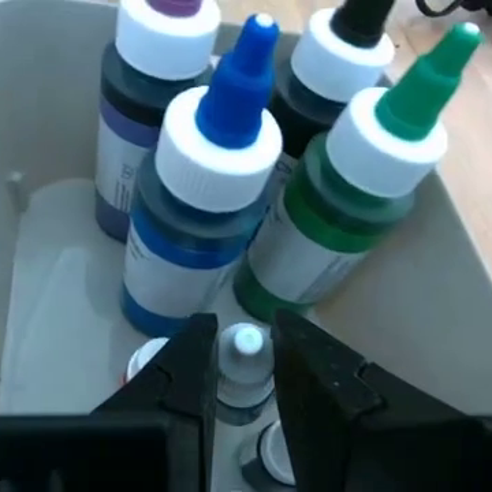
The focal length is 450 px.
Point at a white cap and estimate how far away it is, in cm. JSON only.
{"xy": [384, 163], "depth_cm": 10.7}
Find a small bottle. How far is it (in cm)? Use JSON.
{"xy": [345, 198], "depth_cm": 11.9}
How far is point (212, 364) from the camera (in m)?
0.08
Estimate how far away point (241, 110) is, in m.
0.09
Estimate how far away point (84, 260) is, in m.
0.18
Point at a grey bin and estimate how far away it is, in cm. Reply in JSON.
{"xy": [38, 340], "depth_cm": 15.9}
